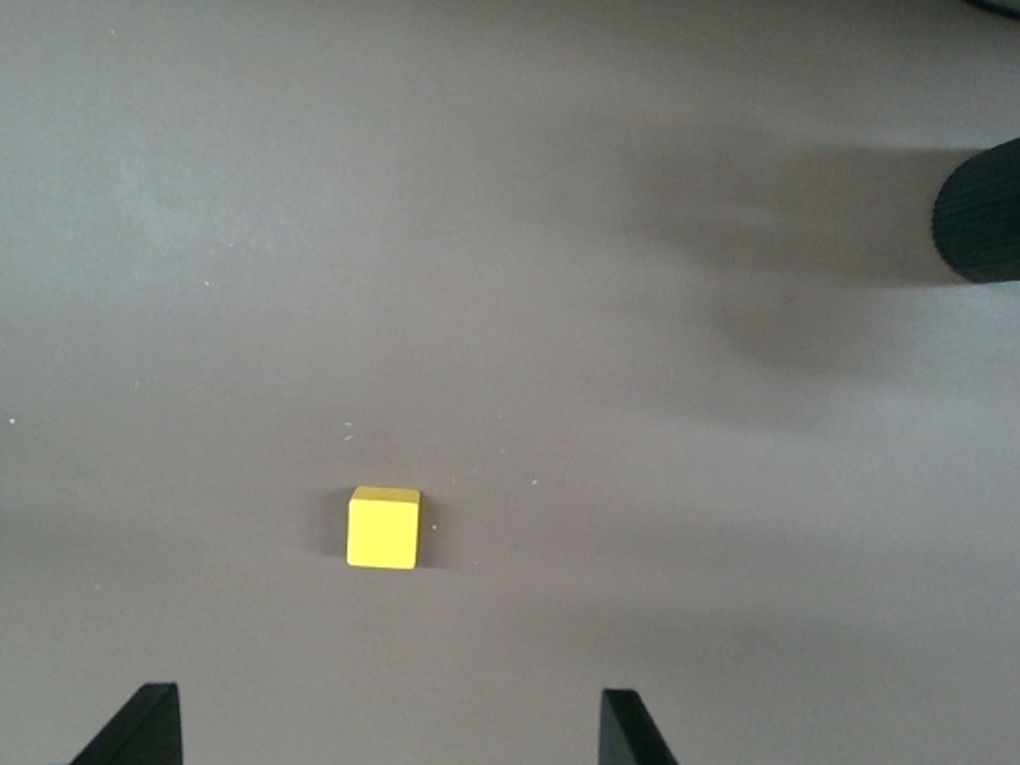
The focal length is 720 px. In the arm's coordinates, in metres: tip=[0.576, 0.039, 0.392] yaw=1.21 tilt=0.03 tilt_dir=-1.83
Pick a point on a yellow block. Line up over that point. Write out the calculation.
Yellow block: at (385, 512)
Where the gripper would land: (442, 462)
Gap right in the picture: about -0.039 m
Gap up in the picture: about -0.029 m
Picture right, in the arm's axes = (cos(yaw), sin(yaw)) = (cos(1.21), sin(1.21)) = (0.353, 0.936)
Picture up, in the arm's axes = (-sin(yaw), cos(yaw)) = (-0.936, 0.353)
Move = gap right * picture right + gap up * picture up = -0.039 * (0.353, 0.936) + (-0.029) * (-0.936, 0.353) = (0.013, -0.047) m
Goal = tip + move = (0.576, 0.039) + (0.013, -0.047) = (0.589, -0.008) m
Length of the move = sqrt(0.013^2 + (-0.047)^2) = 0.049 m
Lined up to begin with (within 0.02 m)? 0.049 >= 0.02, so no
